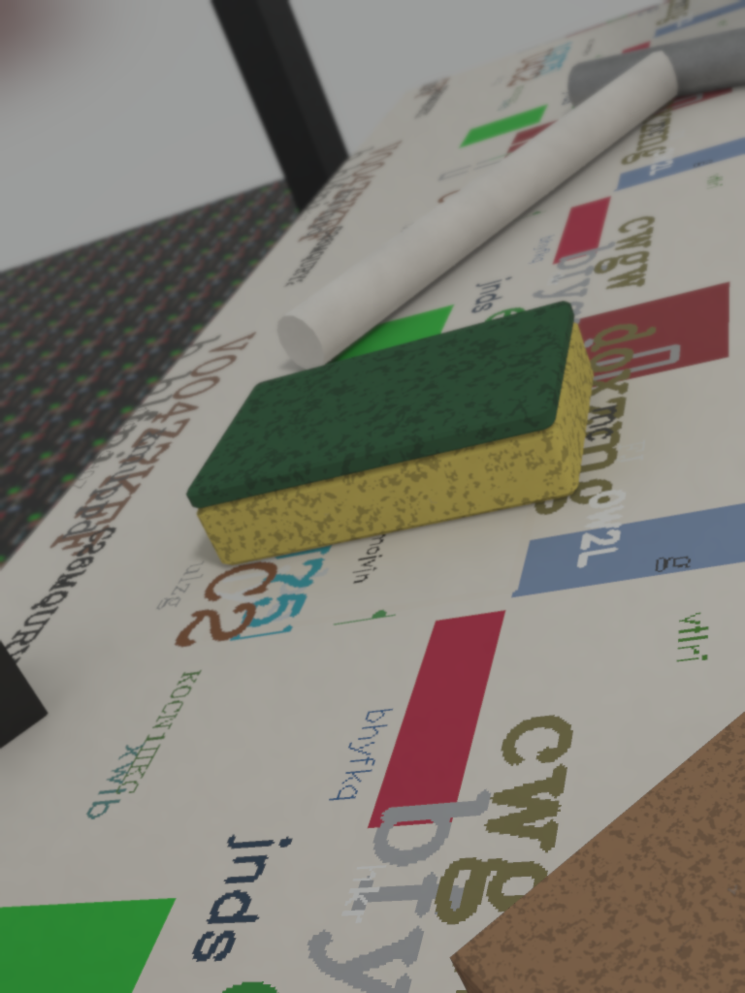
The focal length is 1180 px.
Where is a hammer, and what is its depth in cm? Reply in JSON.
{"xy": [510, 186], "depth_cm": 52.1}
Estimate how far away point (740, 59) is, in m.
0.569
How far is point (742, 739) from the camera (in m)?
0.156
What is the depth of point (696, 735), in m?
0.224
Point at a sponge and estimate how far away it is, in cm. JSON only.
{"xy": [402, 438], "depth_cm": 31.8}
